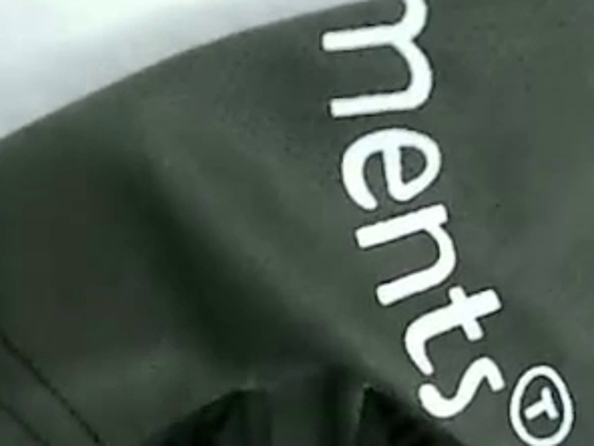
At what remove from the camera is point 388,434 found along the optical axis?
0.115m

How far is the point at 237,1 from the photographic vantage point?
0.126 meters

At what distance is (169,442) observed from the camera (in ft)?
0.377

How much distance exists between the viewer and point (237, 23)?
0.128 m

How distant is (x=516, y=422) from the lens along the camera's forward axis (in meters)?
0.136

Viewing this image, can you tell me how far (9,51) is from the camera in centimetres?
12.8

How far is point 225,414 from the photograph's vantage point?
122 millimetres

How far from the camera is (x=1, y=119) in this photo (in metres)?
0.132
